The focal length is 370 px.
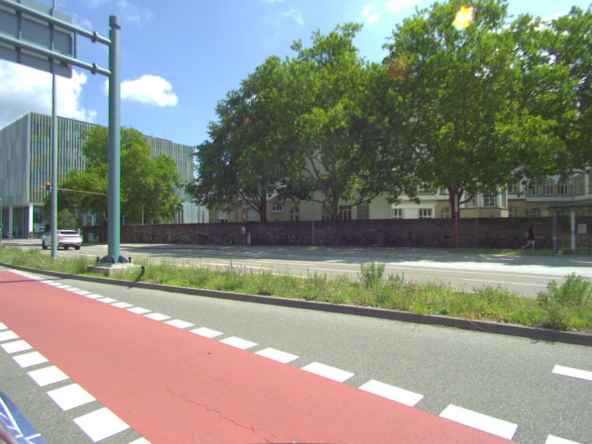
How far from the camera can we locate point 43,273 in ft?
38.9

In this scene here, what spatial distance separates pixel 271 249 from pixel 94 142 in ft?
123

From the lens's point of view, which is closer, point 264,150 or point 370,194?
point 264,150

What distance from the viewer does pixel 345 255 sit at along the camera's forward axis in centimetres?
2332

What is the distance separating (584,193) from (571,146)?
41663mm

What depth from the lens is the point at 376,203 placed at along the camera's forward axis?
42010mm

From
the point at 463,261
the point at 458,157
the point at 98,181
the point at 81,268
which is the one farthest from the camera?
the point at 98,181

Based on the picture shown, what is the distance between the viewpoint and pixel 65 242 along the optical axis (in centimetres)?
2996

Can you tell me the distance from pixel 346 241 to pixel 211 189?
1525cm

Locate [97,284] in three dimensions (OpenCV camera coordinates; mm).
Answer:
(-5178, 1585, 9628)

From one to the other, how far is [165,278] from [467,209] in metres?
52.9

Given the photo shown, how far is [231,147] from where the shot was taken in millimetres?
33222

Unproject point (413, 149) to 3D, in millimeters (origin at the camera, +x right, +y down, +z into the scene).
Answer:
(8565, -5128, 26923)

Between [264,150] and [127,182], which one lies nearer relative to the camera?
[264,150]

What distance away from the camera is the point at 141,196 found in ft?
159

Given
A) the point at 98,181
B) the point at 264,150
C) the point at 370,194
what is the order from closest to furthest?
the point at 264,150 < the point at 370,194 < the point at 98,181

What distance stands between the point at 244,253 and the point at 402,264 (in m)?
14.2

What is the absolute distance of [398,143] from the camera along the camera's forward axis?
74.5 feet

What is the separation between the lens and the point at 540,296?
747 cm

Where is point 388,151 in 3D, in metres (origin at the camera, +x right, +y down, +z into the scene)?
(5.86, -4.32, 23.28)

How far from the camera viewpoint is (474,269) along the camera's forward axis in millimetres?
15627

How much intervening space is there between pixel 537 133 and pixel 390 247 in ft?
41.9

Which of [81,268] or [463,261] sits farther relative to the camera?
[463,261]
